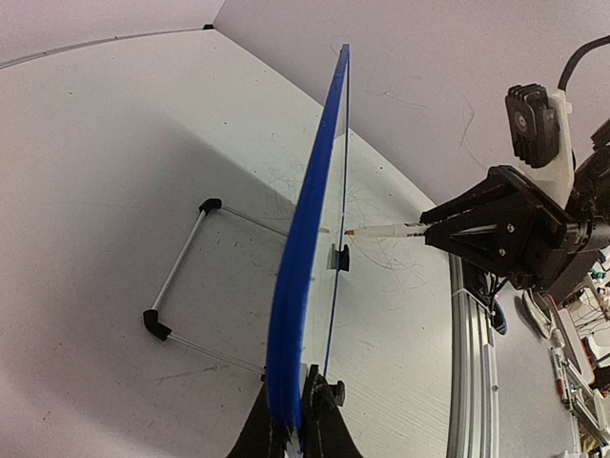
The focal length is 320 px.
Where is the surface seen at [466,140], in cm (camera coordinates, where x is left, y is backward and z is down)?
(-38.0, -64.4, -18.4)

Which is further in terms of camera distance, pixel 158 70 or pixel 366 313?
pixel 158 70

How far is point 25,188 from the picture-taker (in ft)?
0.697

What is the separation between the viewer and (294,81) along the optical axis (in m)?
0.711

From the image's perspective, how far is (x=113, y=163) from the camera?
286 mm

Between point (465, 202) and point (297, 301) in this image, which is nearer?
point (297, 301)

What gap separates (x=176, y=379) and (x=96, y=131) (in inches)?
10.41

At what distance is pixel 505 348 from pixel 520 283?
1.361 feet

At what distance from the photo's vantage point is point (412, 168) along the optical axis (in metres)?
0.716

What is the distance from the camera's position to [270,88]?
0.597 metres

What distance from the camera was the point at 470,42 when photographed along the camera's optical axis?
0.537m

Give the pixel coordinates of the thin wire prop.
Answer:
(174, 267)

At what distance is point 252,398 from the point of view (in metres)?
0.225

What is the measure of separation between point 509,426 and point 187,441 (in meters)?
0.477

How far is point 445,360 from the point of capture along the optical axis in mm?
379

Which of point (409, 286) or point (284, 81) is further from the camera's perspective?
point (284, 81)

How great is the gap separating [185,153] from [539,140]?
0.343m

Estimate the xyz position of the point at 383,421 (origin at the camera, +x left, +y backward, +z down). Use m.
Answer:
(-0.085, -0.270, 0.194)
